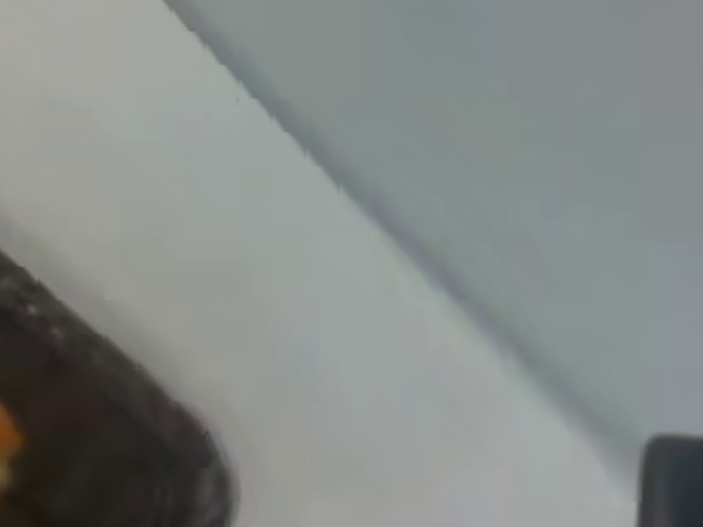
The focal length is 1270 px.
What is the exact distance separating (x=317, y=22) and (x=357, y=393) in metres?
0.186

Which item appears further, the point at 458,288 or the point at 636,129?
the point at 458,288

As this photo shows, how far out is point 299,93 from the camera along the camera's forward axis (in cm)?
66.7

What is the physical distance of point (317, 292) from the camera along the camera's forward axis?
62.8 cm

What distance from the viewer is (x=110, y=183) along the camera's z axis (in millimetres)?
607

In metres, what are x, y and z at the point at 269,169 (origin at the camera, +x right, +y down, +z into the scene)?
(-0.042, -0.048, 0.652)

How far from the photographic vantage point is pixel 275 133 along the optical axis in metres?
0.665

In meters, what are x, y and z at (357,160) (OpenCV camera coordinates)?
(0.003, -0.054, 0.670)

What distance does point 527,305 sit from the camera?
66.7 cm

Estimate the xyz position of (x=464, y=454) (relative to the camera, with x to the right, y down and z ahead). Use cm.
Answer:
(5.5, 9.2, 61.8)

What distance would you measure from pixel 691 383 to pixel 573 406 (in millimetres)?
60

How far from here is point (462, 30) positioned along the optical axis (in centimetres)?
59.6

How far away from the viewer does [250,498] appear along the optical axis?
0.561 m

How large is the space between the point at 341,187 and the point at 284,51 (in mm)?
77

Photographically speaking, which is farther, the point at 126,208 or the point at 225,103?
the point at 225,103

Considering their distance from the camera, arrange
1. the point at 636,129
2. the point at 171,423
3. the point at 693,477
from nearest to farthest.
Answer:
the point at 693,477 → the point at 171,423 → the point at 636,129

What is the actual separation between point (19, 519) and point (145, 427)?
96mm

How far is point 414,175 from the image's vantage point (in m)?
0.660

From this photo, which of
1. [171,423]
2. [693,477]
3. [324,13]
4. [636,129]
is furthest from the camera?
[324,13]

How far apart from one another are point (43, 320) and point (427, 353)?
243mm

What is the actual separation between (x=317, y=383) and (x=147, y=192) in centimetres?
12.3

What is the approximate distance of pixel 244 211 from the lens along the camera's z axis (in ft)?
2.076

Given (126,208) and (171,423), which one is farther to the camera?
(126,208)
